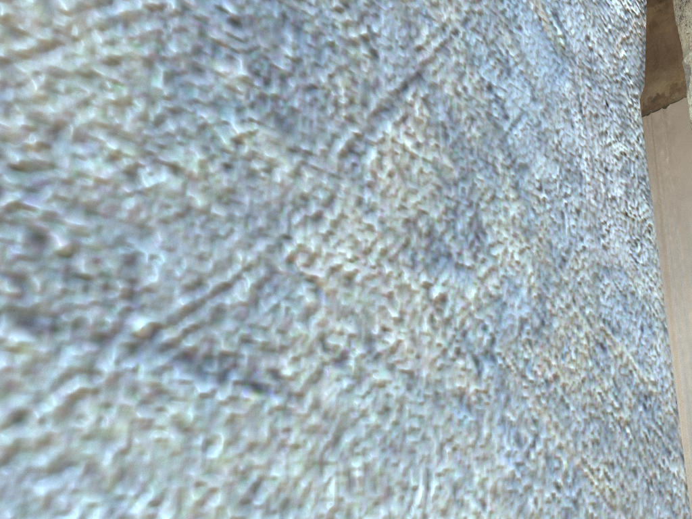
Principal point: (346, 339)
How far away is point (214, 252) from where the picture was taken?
26 cm

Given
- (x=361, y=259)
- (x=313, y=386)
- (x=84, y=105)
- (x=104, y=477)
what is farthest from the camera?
(x=361, y=259)

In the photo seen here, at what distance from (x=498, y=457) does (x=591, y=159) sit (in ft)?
0.97

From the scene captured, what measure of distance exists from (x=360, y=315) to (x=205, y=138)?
112 millimetres

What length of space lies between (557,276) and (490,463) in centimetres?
16

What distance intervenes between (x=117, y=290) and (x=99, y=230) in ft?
0.08

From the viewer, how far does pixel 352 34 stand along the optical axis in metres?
0.34

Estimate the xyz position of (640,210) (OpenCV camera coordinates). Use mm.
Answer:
(275, -121, 556)

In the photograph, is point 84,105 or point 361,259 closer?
point 84,105

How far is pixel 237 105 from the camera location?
0.28m

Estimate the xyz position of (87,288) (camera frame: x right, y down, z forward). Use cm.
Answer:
(-10, -2, 22)

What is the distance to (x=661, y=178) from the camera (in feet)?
38.8

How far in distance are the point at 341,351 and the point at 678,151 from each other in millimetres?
13577

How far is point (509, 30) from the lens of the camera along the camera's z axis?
0.46 metres

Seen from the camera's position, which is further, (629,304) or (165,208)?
(629,304)

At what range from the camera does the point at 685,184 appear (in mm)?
11421

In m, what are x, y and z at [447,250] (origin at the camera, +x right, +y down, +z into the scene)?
(0.06, -0.05, 0.36)

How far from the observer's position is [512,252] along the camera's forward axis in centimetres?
41

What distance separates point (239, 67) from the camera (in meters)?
0.28

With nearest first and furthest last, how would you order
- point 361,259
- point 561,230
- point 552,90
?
point 361,259
point 561,230
point 552,90

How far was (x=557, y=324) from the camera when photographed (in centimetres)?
43

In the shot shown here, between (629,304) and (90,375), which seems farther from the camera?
(629,304)

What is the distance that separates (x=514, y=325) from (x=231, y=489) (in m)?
0.23
